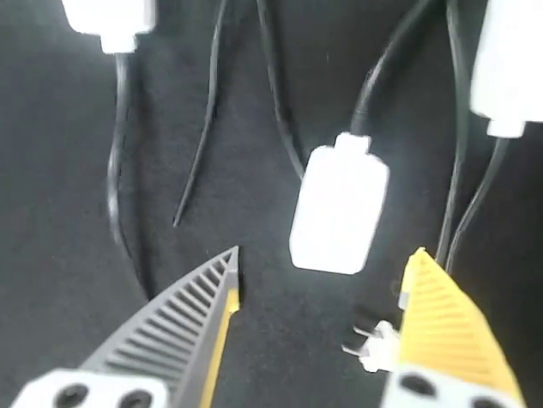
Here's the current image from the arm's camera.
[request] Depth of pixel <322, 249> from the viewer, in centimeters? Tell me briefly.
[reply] The distance from the camera to pixel <322, 249> is 16.3 cm.
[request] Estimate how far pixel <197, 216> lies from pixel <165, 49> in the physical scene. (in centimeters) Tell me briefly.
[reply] The distance of pixel <165, 49> from pixel <197, 216> is about 7.4 cm.
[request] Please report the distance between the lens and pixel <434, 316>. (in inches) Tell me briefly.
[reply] Looking through the camera, pixel <434, 316> is about 3.6 in away.
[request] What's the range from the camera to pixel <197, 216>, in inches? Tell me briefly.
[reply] From the lens, pixel <197, 216> is about 7.2 in away.
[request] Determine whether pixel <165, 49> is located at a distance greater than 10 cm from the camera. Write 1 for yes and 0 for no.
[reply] 1
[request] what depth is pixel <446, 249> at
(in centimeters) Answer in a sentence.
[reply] In this image, the depth of pixel <446, 249> is roughly 18.3 cm.
